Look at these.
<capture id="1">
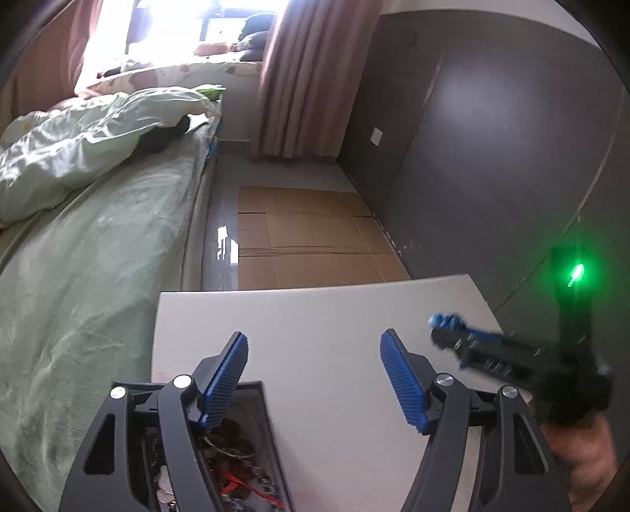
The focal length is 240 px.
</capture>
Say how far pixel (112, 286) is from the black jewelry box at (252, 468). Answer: Roughly 23.9 cm
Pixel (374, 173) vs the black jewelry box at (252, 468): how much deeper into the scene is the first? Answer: Roughly 108.9 cm
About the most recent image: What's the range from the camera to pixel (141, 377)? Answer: Roughly 16.6 cm
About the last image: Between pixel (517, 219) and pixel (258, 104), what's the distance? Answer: Roughly 135.6 cm
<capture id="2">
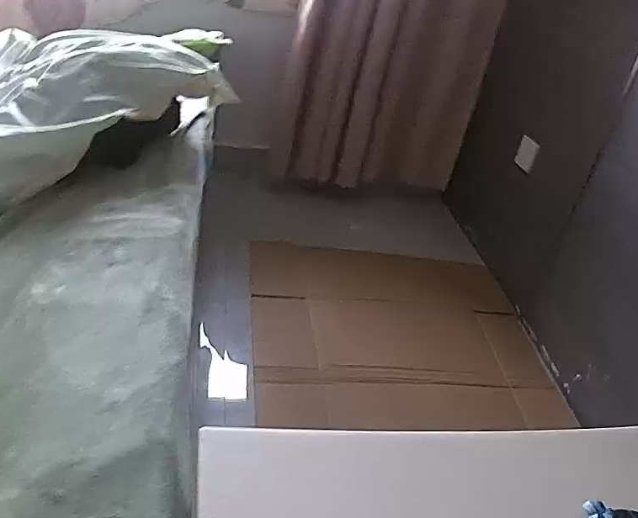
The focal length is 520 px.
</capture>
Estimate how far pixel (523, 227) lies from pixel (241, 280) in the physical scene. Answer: Roughly 75.0 cm
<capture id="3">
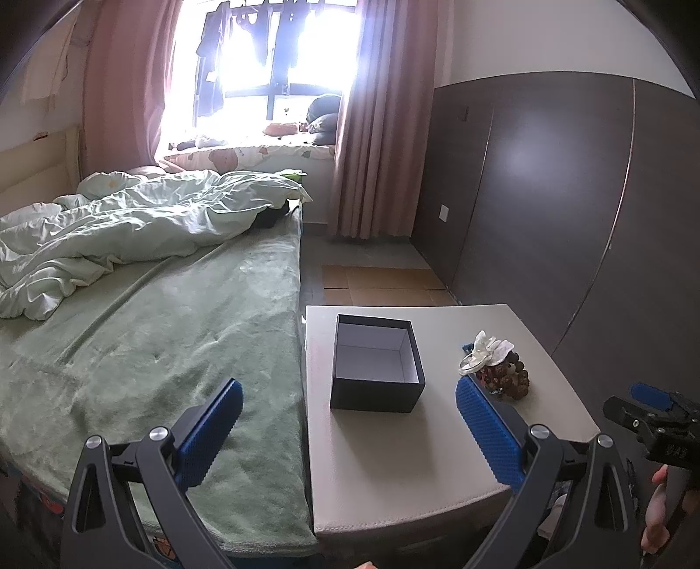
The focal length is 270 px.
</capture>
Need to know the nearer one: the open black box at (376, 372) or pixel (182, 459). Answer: Pixel (182, 459)
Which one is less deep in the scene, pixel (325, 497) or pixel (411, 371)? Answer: Pixel (325, 497)
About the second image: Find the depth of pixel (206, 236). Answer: Roughly 137.5 cm
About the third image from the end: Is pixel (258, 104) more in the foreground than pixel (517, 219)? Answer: No
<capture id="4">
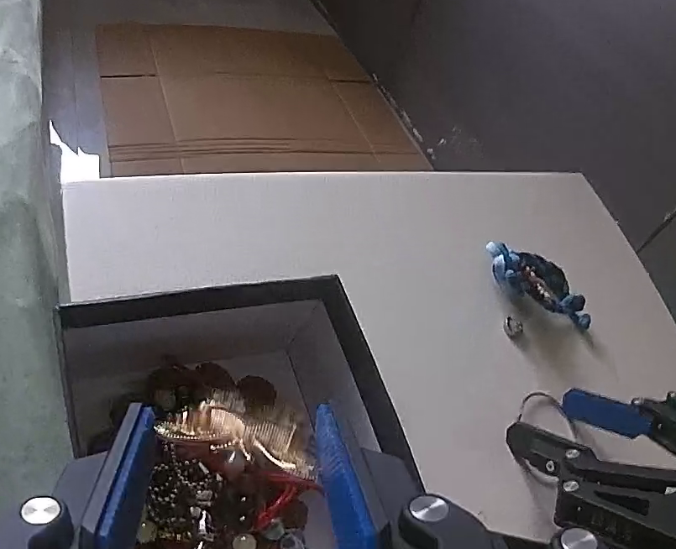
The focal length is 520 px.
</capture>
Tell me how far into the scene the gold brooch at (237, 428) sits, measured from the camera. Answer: Roughly 17.6 cm
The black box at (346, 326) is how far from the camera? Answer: Roughly 18.8 cm
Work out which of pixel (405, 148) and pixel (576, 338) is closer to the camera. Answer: Pixel (576, 338)
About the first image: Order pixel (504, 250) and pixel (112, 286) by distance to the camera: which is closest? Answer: Pixel (112, 286)
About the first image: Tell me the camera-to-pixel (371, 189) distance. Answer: Roughly 124.8 cm
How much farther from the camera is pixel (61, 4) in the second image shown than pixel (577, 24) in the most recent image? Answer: 57.3 cm
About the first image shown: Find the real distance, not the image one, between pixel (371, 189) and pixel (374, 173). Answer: Roughly 8.8 cm
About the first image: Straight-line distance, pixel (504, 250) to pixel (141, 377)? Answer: Roughly 83.3 cm
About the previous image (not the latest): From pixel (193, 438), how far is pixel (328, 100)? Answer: Roughly 209.9 cm
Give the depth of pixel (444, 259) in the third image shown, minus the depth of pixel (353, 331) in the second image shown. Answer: 36.5 cm
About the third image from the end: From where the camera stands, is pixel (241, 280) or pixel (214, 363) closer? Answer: Pixel (214, 363)
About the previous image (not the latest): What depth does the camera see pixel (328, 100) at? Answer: Roughly 155.1 cm
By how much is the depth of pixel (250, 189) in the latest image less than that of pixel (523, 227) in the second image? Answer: 103.5 cm
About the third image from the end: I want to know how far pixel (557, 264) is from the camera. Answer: Roughly 116.1 cm
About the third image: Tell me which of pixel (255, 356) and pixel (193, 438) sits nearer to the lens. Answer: Pixel (193, 438)
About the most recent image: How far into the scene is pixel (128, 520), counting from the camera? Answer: Roughly 7.6 cm
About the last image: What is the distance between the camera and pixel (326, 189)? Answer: Roughly 31.3 cm
